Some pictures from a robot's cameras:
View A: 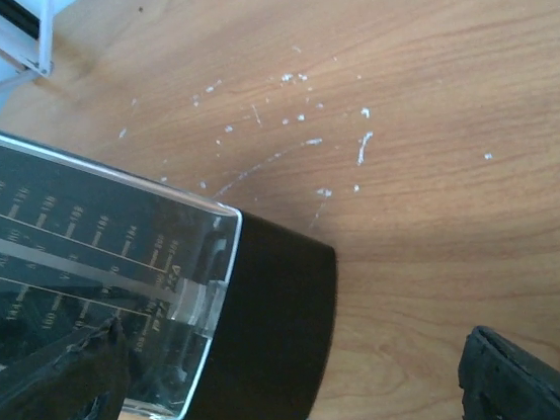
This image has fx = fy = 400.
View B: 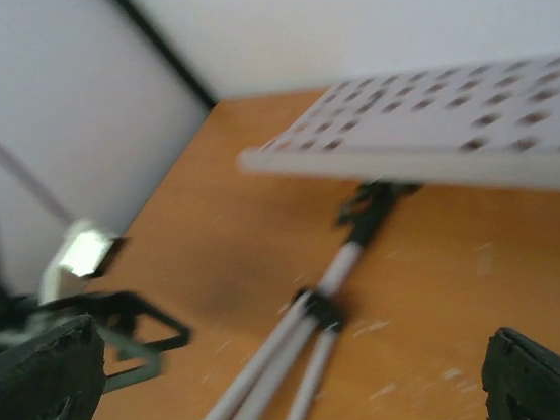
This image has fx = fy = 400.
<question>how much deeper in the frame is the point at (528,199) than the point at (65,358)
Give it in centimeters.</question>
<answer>29.1 centimetres</answer>
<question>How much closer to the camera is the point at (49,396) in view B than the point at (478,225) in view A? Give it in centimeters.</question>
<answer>8.7 centimetres</answer>
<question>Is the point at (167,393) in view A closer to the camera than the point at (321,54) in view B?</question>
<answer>yes</answer>
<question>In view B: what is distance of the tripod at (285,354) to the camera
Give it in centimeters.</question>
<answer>37.8 centimetres</answer>
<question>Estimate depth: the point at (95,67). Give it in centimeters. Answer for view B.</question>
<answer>73.8 centimetres</answer>
